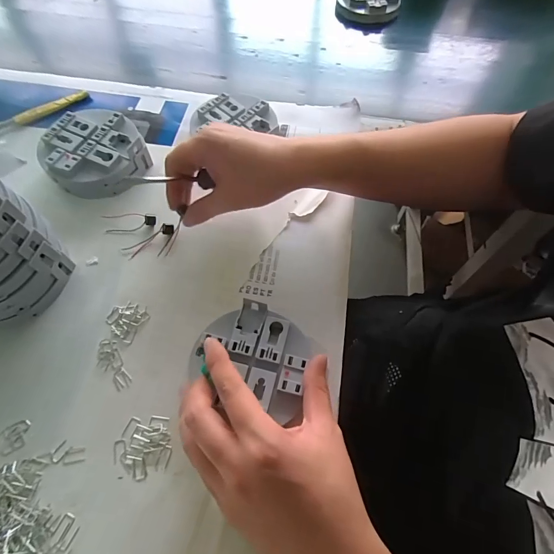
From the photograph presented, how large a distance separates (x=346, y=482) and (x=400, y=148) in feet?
0.897

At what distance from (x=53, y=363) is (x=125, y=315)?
7.0 cm

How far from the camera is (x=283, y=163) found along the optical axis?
314 mm

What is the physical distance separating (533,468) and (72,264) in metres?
0.412

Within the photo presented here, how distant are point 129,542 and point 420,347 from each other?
0.312 m

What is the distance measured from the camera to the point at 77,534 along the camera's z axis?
0.846 feet

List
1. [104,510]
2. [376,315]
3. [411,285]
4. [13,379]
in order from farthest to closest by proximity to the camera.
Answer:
[411,285] → [376,315] → [13,379] → [104,510]

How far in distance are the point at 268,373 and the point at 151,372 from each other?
103 millimetres

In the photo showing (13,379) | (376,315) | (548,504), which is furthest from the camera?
(376,315)

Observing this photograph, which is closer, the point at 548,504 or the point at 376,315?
the point at 548,504

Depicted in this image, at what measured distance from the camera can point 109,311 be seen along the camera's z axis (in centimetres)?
33.7

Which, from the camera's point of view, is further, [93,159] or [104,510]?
[93,159]

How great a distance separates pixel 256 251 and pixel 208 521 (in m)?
0.233

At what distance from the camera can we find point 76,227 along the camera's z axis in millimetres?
399

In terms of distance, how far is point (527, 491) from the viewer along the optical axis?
23.8cm

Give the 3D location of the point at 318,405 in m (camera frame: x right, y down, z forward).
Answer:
(0.031, 0.094, 0.267)

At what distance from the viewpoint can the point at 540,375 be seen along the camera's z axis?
25.2 centimetres

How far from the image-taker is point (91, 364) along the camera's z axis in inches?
12.38

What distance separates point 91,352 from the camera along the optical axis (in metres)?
0.319

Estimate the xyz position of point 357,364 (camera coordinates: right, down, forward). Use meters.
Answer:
(0.089, 0.096, 0.400)

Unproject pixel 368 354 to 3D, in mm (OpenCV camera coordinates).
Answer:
(101, 86, 402)

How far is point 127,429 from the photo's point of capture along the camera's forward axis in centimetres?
29.1

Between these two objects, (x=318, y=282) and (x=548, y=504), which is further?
(x=318, y=282)
